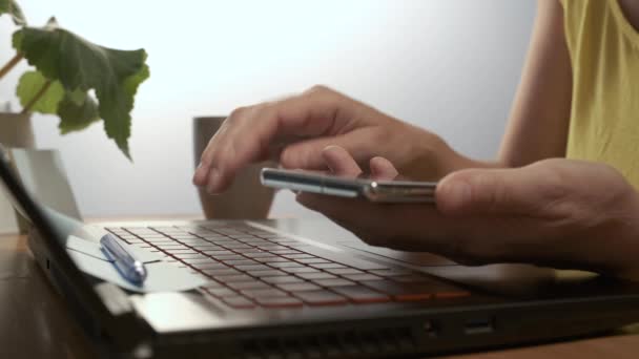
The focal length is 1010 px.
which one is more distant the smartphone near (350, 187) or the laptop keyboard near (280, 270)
The laptop keyboard.
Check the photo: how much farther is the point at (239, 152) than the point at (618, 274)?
0.152 m.
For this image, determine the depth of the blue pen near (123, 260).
0.686 m.
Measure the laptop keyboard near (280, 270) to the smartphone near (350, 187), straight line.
0.132 m.
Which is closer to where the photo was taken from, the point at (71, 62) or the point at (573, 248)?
The point at (573, 248).
